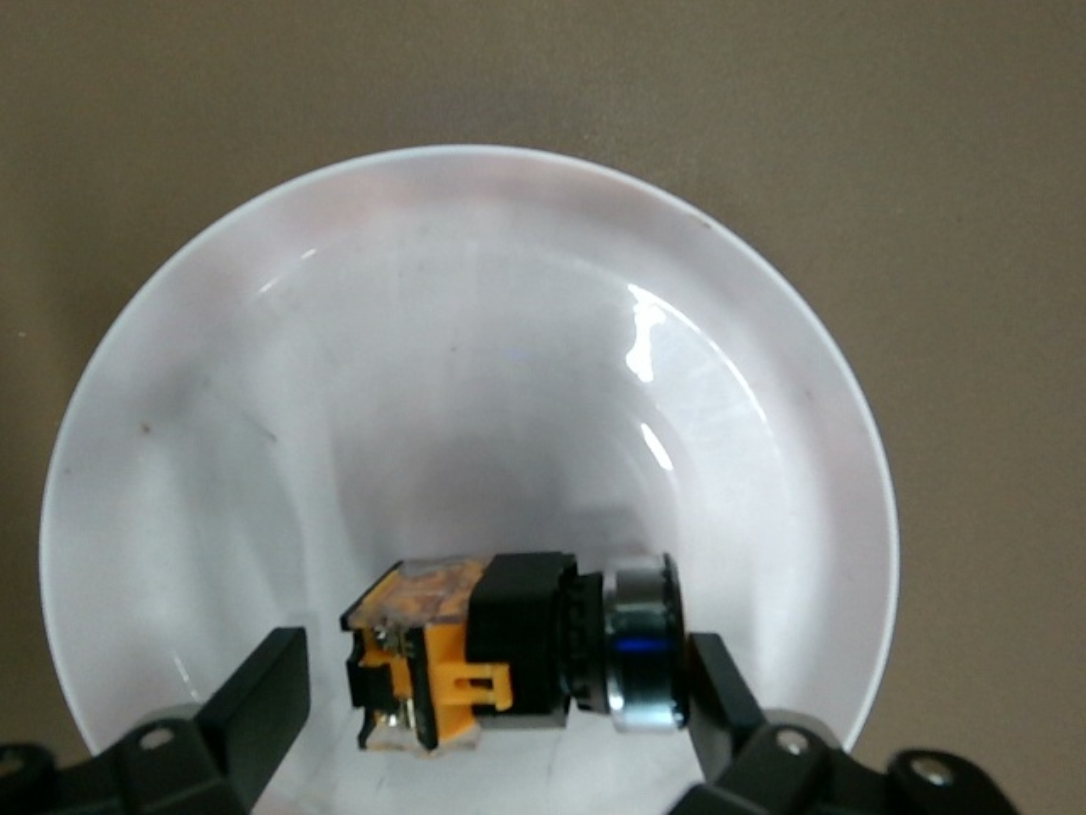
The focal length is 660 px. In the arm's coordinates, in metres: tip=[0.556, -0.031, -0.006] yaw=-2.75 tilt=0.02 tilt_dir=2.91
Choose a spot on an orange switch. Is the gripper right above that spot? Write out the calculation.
Orange switch: pixel (511, 652)
Spot straight below the gripper: (503, 649)
Offset right in the image: about 0.002 m
Offset up in the image: about 0.019 m
Image right, in the arm's axes = (cos(yaw), sin(yaw)) = (cos(-2.75), sin(-2.75)) = (-0.924, -0.382)
Image up, in the arm's axes = (-sin(yaw), cos(yaw)) = (0.382, -0.924)
Move = offset right * image right + offset up * image up = 0.002 * (-0.924, -0.382) + 0.019 * (0.382, -0.924) = (0.005, -0.018) m
New position = tip + move = (0.556, -0.031) + (0.005, -0.018) = (0.561, -0.049) m
Distance to move = sqrt(0.005^2 + (-0.018)^2) = 0.019 m
Lined up (within 0.02 m)? 0.019 < 0.02, so yes
